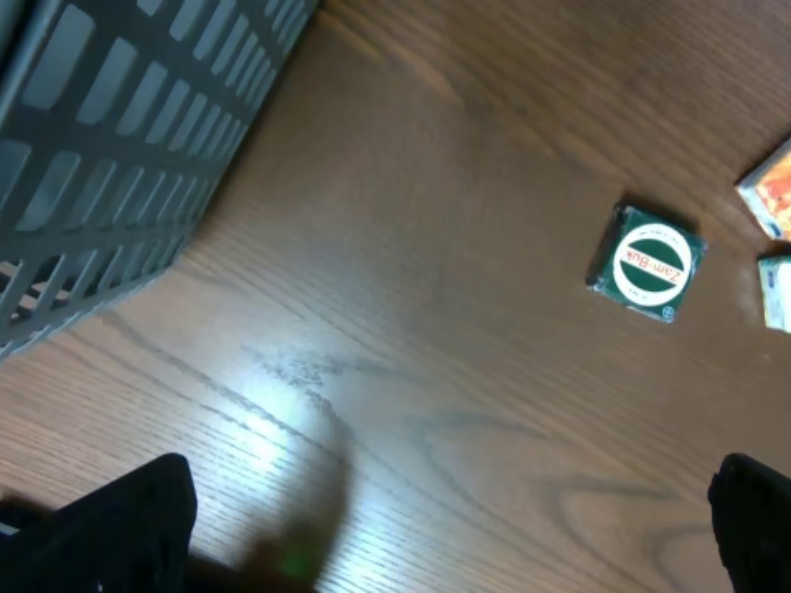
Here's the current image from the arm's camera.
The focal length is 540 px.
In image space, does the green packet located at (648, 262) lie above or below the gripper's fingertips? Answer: above
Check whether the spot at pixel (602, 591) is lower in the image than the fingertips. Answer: yes
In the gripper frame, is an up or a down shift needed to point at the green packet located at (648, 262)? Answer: down
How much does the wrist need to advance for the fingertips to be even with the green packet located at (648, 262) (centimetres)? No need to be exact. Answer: 27 centimetres
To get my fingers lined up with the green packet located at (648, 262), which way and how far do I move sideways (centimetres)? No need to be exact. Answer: right: 14 centimetres
